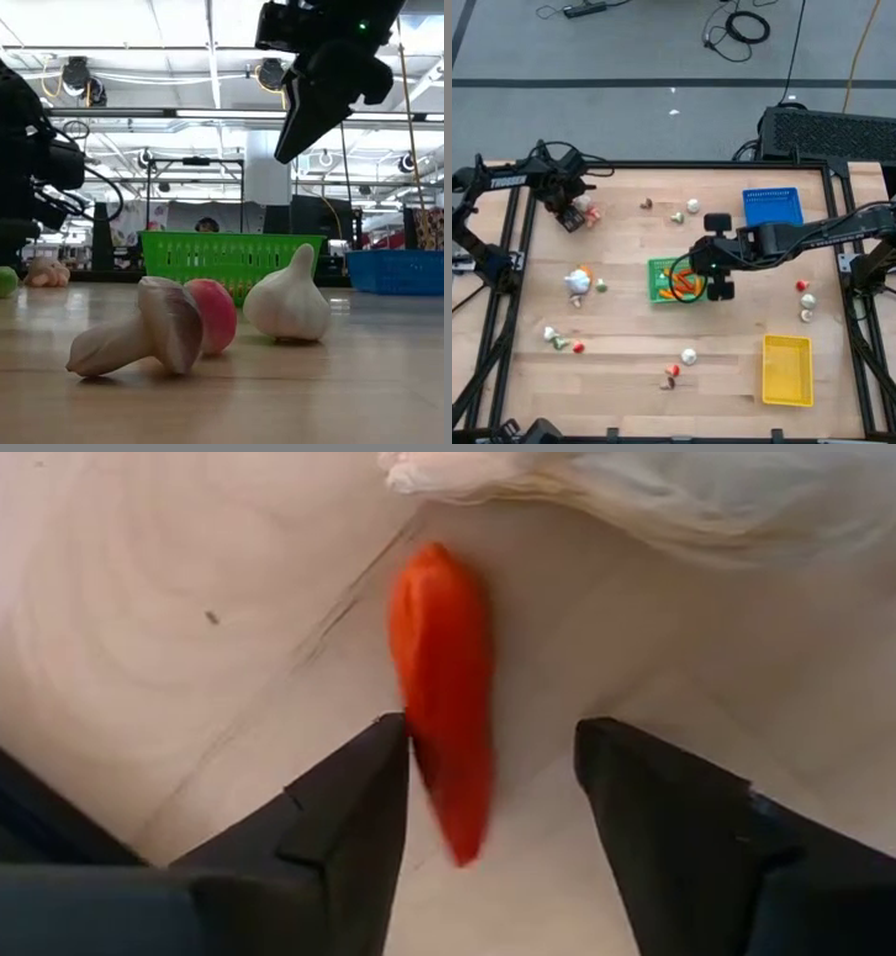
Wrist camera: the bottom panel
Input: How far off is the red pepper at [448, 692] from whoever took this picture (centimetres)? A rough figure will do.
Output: 10
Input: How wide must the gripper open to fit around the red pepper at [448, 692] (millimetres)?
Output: 15
